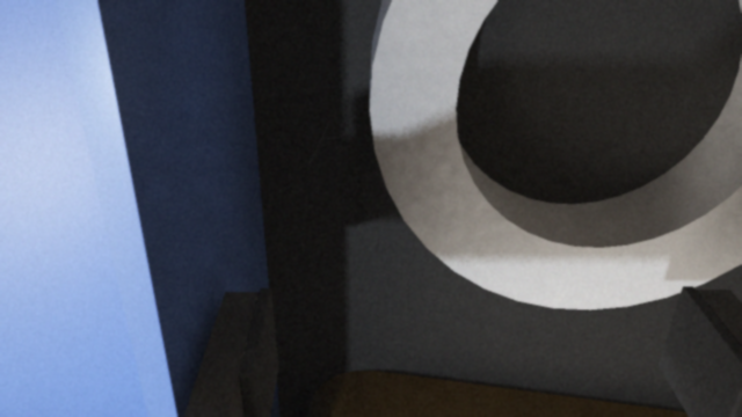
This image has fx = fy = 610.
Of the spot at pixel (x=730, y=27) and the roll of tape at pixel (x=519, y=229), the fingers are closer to the roll of tape.
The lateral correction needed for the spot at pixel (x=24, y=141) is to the left.
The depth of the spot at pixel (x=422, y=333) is 0.198 metres.
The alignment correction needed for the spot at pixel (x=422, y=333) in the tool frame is 0.004 metres to the left and 0.046 metres down.
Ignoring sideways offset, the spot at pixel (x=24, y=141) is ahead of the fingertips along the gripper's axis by 0.052 metres.
